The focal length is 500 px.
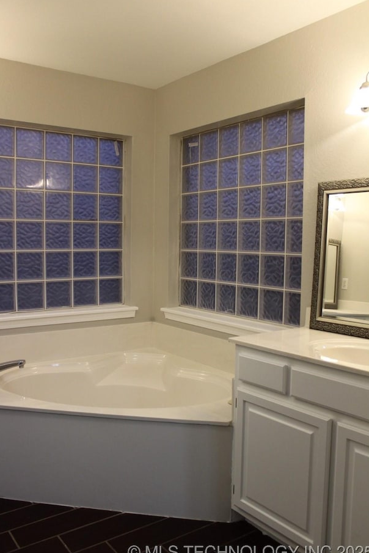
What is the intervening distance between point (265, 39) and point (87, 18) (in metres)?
0.96

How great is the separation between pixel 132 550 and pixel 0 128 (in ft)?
8.42

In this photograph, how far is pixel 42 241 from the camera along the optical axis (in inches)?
134

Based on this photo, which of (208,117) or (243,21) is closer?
(243,21)

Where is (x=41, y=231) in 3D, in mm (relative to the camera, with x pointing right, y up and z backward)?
(-968, 305, -3390)

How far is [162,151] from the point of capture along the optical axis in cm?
365

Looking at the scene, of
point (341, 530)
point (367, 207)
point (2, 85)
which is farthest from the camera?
point (2, 85)

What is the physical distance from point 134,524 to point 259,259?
5.32 ft

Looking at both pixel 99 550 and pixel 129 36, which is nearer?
pixel 99 550

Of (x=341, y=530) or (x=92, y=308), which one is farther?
(x=92, y=308)

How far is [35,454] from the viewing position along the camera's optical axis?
8.37 ft

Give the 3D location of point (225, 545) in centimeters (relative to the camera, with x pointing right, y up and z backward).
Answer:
(18, -119, -222)

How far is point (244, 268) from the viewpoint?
3.20 metres

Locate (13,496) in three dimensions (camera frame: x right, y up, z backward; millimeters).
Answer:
(-880, -1133, -2585)

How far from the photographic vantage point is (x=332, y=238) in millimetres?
2479

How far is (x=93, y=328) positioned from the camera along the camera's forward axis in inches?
139

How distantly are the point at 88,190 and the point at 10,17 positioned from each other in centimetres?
127

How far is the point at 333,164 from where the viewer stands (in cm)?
247

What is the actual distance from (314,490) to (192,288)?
1.90 meters

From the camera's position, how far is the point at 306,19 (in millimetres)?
2499

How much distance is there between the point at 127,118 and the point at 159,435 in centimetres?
223

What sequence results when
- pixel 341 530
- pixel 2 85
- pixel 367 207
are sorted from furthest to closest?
pixel 2 85, pixel 367 207, pixel 341 530

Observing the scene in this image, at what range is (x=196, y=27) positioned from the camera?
2599 mm
